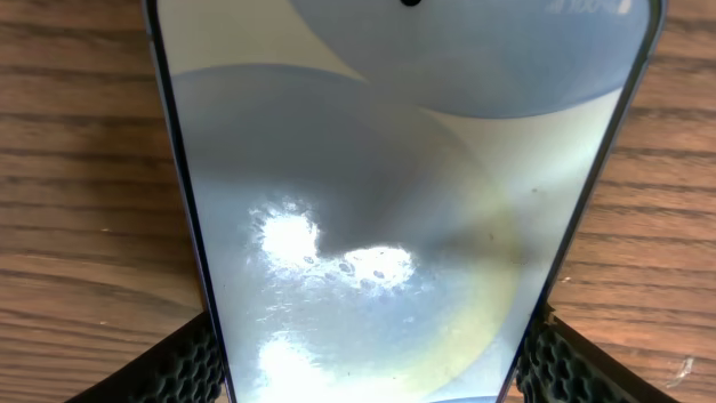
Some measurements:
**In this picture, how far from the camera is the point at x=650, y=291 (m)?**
0.098

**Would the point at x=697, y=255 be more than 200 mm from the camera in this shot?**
No

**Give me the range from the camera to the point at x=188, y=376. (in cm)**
7.0

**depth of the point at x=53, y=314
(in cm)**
9.2

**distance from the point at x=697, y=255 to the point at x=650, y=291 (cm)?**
1.4

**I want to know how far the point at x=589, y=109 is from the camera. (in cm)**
6.5

